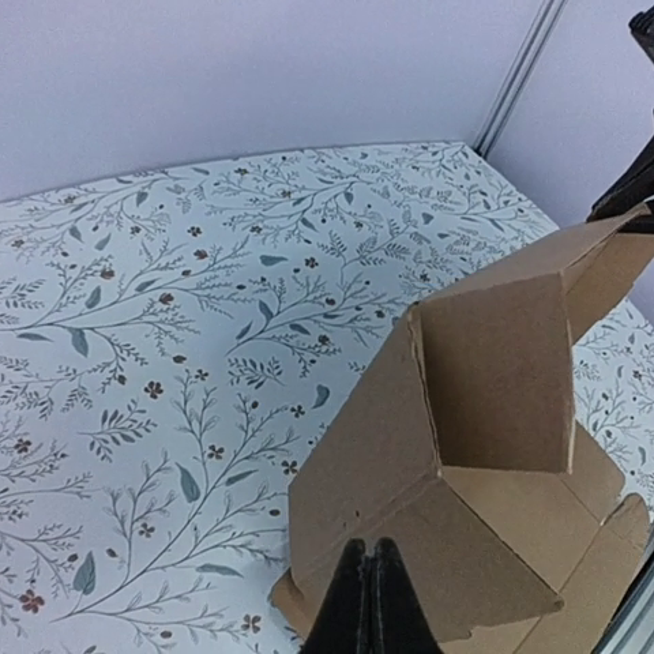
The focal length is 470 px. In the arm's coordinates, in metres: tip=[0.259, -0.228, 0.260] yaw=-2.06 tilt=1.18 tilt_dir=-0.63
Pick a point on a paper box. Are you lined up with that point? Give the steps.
Paper box: at (483, 451)
Where the gripper would land, going straight down: (256, 622)
Gap right in the image ~ 0.053 m
Gap up in the image ~ 0.049 m
Image right, in the arm's axes = (cos(yaw), sin(yaw)) = (cos(-2.06), sin(-2.06)) = (-0.470, -0.883)
Image up, in the arm's axes = (-sin(yaw), cos(yaw)) = (0.883, -0.470)
Move = gap right * image right + gap up * image up = 0.053 * (-0.470, -0.883) + 0.049 * (0.883, -0.470) = (0.018, -0.070) m
Goal = tip + move = (0.259, -0.228) + (0.018, -0.070) = (0.277, -0.298) m
Length of the move = sqrt(0.018**2 + (-0.070)**2) = 0.072 m
Lined up (within 0.02 m)? 0.072 >= 0.02, so no
